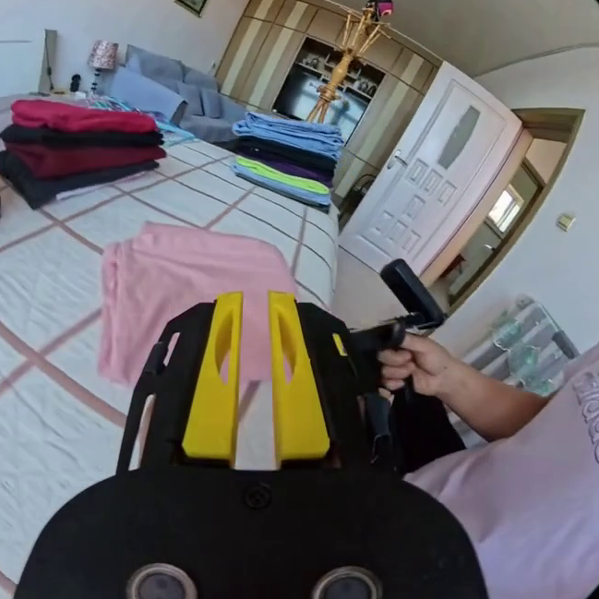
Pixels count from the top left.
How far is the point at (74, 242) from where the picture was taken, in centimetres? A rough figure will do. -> 30 centimetres
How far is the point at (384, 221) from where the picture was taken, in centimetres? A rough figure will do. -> 263 centimetres
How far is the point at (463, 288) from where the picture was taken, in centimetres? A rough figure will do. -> 369 centimetres
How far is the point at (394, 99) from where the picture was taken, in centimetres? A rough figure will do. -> 316 centimetres
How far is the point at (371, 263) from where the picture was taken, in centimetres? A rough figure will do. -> 291 centimetres
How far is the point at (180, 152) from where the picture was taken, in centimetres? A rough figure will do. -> 84 centimetres
